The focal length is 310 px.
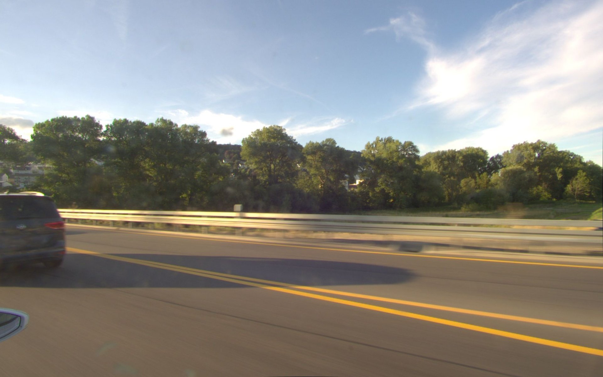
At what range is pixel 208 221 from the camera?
42.8 feet

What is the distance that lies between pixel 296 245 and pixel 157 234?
6.95m

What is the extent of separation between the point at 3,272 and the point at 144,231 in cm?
830

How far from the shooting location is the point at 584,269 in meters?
6.74

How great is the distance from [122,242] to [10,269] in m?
5.57

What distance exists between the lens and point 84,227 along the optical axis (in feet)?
54.9

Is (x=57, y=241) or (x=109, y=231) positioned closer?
(x=57, y=241)

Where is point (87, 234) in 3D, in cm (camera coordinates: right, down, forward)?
(-943, 168, 1355)

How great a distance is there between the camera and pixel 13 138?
79985 mm

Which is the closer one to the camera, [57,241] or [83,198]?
[57,241]

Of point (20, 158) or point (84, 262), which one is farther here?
point (20, 158)

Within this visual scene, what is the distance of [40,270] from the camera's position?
20.9 feet

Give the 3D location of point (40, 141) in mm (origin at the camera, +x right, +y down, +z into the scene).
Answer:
(-64853, -12580, 76629)

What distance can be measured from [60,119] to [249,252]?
312 ft

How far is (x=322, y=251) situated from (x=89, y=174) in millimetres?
86488

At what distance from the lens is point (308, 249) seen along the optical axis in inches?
365

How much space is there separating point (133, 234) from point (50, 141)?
282 ft

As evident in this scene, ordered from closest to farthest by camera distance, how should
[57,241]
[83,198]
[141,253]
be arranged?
[57,241], [141,253], [83,198]

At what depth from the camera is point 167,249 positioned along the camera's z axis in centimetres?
925

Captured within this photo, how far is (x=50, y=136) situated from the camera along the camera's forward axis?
78295mm

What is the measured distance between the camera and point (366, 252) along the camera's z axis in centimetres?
881

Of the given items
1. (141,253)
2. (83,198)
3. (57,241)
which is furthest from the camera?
(83,198)

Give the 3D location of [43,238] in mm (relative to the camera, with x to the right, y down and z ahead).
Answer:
(-4852, 791, 5782)
